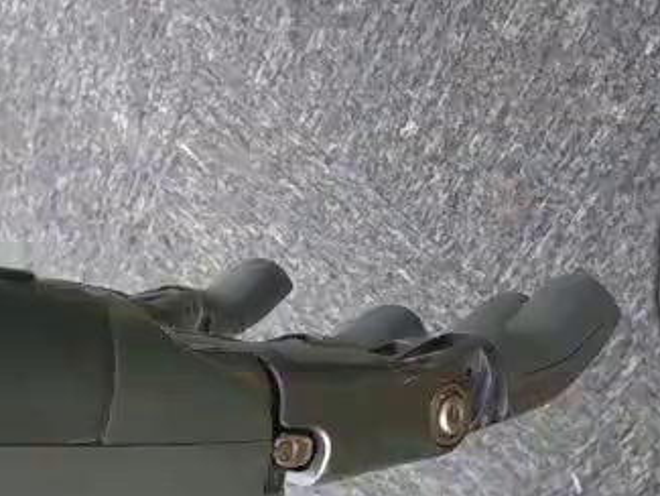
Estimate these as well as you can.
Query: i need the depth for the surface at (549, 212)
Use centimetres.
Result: Approximately 68.4 centimetres.
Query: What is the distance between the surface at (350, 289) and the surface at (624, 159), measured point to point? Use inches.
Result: They're about 12.2 inches apart.
